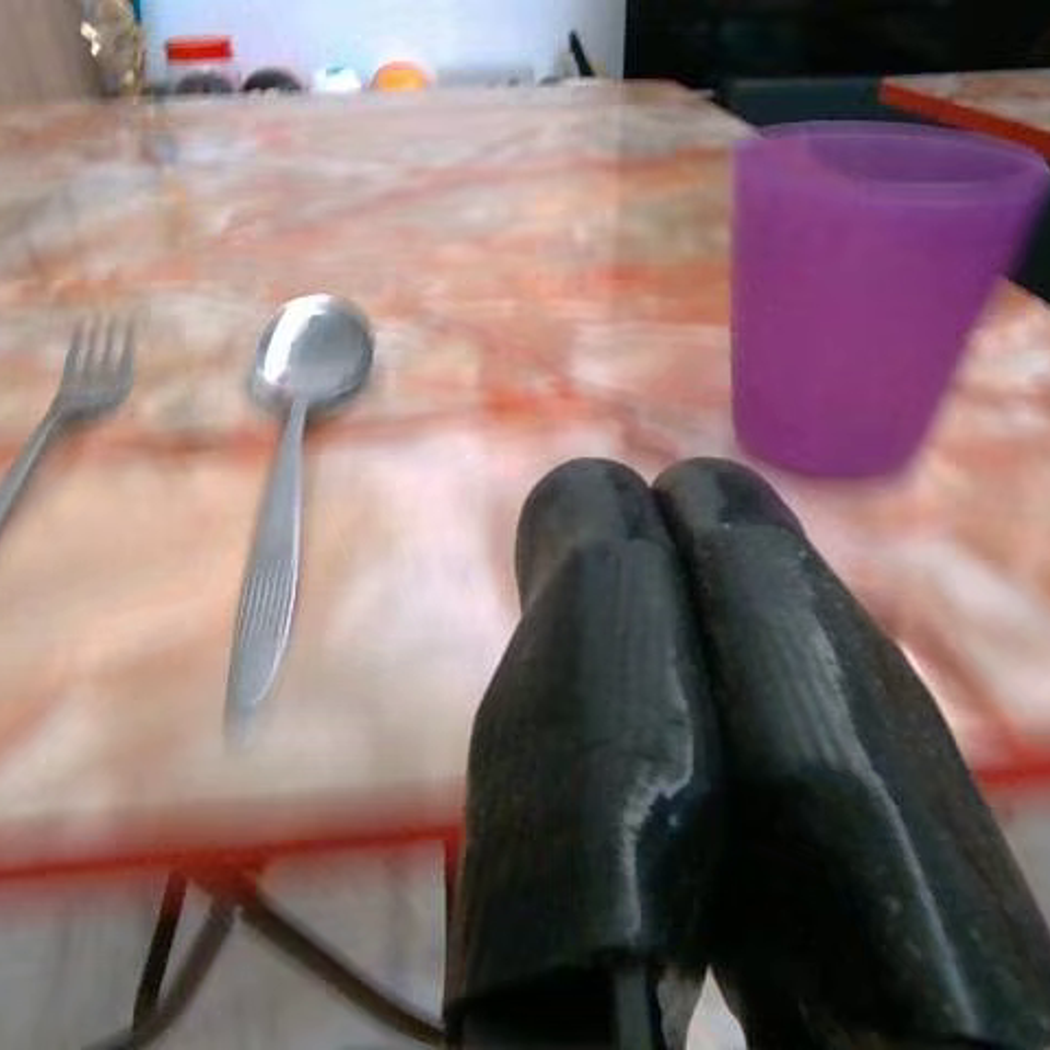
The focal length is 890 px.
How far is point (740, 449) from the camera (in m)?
0.25
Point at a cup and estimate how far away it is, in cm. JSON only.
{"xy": [862, 287], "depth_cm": 20.3}
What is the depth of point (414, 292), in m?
0.37
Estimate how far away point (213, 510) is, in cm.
23.1
